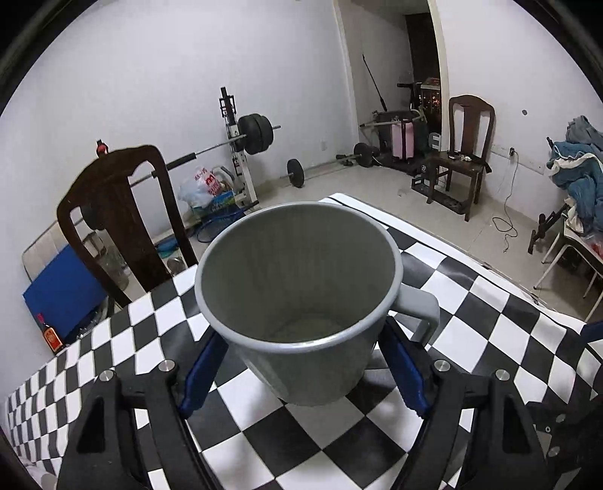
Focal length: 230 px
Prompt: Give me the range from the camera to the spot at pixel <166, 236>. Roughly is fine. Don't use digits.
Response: One hundred sixty-two centimetres

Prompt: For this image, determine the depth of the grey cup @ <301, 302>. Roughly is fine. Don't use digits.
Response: Fifteen centimetres

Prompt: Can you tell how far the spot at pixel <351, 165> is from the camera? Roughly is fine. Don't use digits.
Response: Two hundred forty-four centimetres

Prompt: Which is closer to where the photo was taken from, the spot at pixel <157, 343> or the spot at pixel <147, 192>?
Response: The spot at pixel <157, 343>

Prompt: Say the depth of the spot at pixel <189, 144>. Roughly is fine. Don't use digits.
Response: One hundred fifty centimetres

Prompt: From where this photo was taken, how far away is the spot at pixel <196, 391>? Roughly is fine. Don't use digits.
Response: Seven centimetres

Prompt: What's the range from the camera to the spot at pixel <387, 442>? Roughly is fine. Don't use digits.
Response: Ten centimetres

